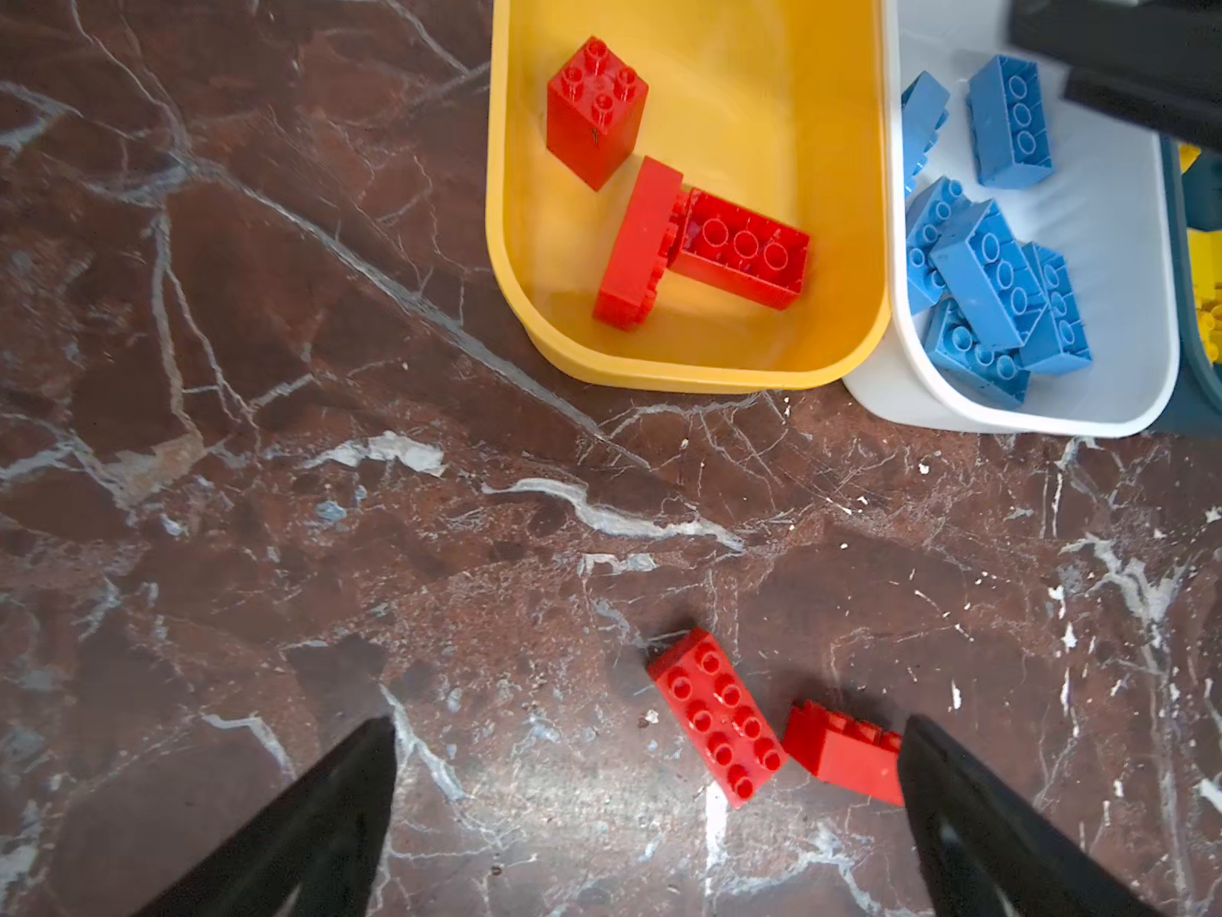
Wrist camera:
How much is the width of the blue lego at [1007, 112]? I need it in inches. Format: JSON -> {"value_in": 1.6}
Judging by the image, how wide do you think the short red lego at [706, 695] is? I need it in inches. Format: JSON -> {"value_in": 1.2}
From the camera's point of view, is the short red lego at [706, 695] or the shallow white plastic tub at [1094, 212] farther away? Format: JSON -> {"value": "shallow white plastic tub"}
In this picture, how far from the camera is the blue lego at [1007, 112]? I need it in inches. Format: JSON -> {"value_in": 11.7}
